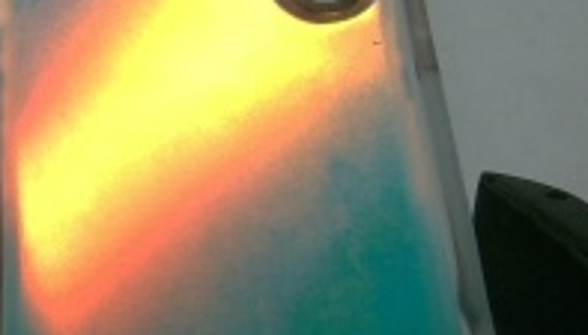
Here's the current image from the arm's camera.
**Estimate depth: the spot at pixel (308, 166). Report lengths in cm. A rough figure will do.**
9 centimeters

**Give an estimate of the distance between the spot at pixel (317, 198) and the spot at pixel (571, 97). Report lengths in cm. A rough figure will do.**
10 centimeters

**Distance of the spot at pixel (389, 31) relative to the spot at pixel (425, 237)? Report lengths in cm. A rough figure will do.**
3 centimeters

